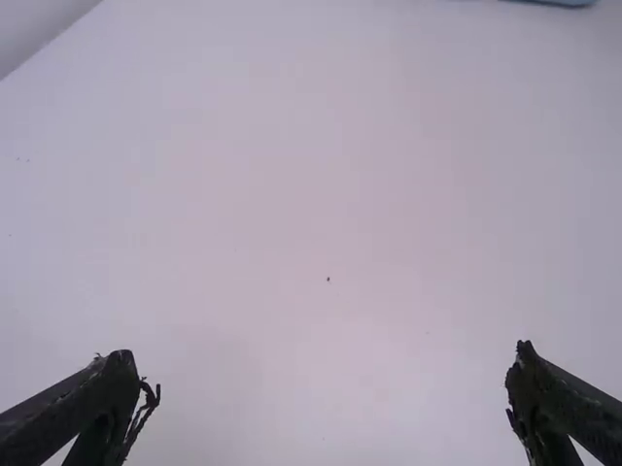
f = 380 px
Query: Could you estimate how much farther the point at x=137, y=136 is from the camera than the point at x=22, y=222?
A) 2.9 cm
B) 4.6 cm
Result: B
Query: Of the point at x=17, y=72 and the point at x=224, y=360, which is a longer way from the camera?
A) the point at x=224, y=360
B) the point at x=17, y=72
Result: B
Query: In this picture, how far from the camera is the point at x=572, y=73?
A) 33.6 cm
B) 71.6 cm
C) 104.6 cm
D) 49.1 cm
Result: A
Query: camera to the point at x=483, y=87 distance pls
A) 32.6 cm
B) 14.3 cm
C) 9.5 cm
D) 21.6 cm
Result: A
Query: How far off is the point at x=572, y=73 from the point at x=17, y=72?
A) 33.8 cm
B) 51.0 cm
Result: B
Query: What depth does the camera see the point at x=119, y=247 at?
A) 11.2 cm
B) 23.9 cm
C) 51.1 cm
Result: B
